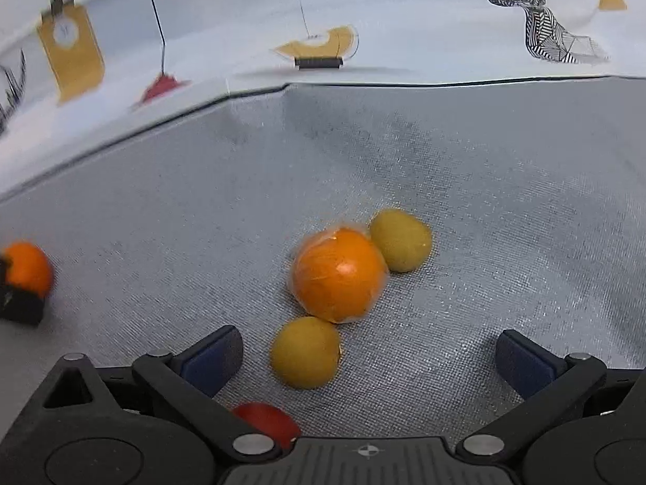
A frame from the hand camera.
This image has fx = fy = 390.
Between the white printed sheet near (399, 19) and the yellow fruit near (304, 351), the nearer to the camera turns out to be the yellow fruit.
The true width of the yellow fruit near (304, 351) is 2.5 cm.
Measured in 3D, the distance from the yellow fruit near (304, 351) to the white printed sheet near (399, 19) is 27.6 cm.
